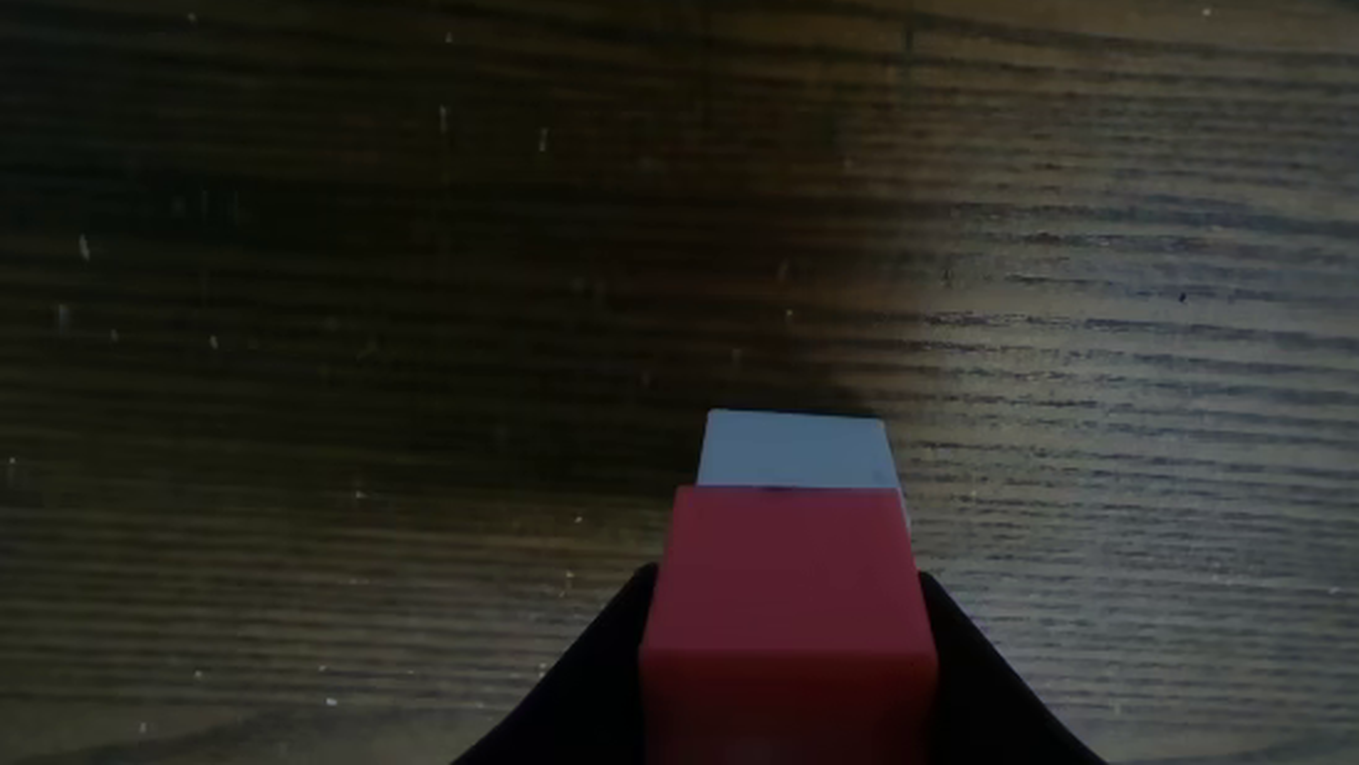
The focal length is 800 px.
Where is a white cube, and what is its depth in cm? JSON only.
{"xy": [798, 451], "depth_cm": 10.4}
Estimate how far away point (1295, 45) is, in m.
0.10
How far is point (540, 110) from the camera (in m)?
0.10
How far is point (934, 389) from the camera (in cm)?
11.8
